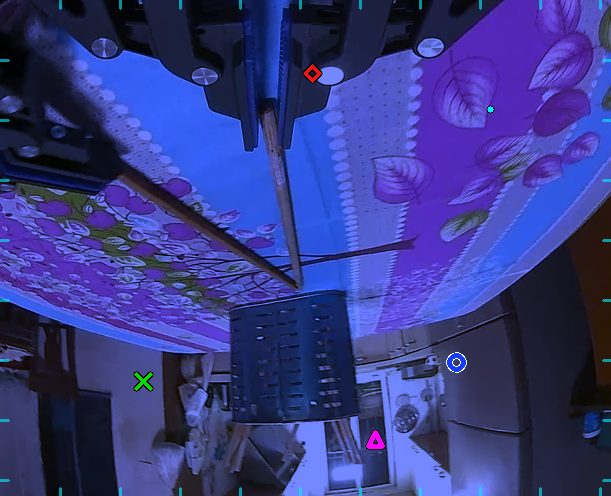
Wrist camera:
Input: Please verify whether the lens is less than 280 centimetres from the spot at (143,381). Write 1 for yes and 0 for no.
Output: 1
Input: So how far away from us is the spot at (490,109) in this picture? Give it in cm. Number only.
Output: 13.1
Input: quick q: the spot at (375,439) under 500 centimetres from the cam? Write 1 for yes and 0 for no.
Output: 1
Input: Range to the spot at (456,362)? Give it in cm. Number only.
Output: 110.1
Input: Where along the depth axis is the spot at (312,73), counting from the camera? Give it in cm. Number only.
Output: 7.9
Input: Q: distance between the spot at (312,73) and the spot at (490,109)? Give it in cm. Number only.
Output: 10.5
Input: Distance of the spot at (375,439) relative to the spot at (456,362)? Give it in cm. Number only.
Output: 277.5
